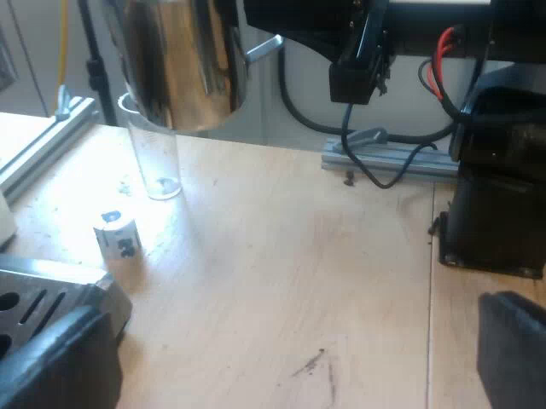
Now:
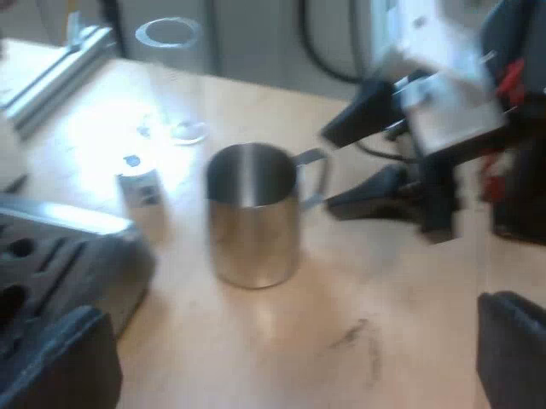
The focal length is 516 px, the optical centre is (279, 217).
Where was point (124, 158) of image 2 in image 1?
[103, 215]
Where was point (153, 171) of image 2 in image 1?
[130, 225]
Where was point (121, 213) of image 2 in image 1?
[100, 265]
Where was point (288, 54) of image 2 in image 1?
[268, 108]
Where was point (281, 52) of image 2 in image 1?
[262, 107]
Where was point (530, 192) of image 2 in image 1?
[468, 226]
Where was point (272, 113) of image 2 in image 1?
[242, 166]
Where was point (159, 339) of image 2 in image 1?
[135, 379]
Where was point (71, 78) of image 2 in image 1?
[57, 145]
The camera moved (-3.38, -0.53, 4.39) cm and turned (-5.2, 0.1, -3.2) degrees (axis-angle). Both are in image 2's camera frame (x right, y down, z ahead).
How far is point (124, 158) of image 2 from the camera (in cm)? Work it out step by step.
In image 1: (103, 215)
Lens distortion: small
Corrected for the turn = (103, 215) rotated by (5.2, -0.1, 3.2) degrees = (103, 158)
Shift in x = 103 − 124 = -21 px
Pixels from centre = 103 − 279 = -176 px
Depth = (focal length × move right − pixels from centre × move ahead) / shift = (516 × (-3.38) − (-176) × 4.39) / (-21) = (-1744.08 − (-772.64)) / (-21) = -971.44 / (-21) = 46.3 cm
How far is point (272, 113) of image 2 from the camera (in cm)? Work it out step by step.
In image 1: (242, 166)
Lens distortion: small
Corrected for the turn = (242, 166) rotated by (5.2, -0.1, 3.2) degrees = (245, 116)
Shift in x = 245 − 272 = -27 px
Pixels from centre = 245 − 279 = -34 px
Depth = (focal length × move right − pixels from centre × move ahead) / shift = (516 × (-3.38) − (-34) × 4.39) / (-27) = (-1744.08 − (-149.26)) / (-27) = -1594.82 / (-27) = 59.1 cm
